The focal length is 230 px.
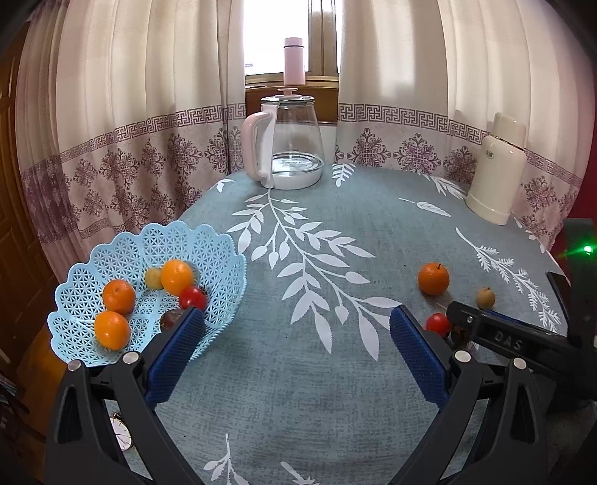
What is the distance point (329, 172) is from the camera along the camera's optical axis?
1.783ft

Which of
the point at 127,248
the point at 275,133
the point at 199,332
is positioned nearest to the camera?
the point at 199,332

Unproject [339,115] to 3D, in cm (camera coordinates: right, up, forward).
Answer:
(10.9, 33.1, 54.0)

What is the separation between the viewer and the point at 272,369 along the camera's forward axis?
0.572 ft

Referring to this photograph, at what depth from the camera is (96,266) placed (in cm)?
20.3

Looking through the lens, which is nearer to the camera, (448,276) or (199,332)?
(199,332)

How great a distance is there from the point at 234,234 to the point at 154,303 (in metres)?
0.151

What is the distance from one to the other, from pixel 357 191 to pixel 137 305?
0.425m

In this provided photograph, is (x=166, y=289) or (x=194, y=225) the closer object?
(x=166, y=289)

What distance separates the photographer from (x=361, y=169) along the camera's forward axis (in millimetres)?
565

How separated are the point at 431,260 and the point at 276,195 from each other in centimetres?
30.3

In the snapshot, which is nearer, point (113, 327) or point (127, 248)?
point (113, 327)

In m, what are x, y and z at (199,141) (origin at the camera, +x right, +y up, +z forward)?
(-0.290, 0.299, 0.599)

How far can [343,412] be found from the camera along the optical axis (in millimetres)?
143

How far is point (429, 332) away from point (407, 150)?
0.653m

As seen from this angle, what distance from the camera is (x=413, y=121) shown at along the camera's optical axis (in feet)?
1.772

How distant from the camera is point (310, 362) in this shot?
0.182 metres

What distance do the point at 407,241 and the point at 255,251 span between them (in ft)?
0.728

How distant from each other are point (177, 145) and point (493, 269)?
841 mm

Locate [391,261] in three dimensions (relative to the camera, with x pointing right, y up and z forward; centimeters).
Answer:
(12.3, -2.4, 29.1)

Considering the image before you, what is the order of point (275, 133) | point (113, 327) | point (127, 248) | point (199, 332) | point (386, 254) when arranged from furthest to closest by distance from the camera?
1. point (275, 133)
2. point (386, 254)
3. point (127, 248)
4. point (113, 327)
5. point (199, 332)

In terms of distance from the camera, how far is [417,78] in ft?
1.526

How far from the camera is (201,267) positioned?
0.251m
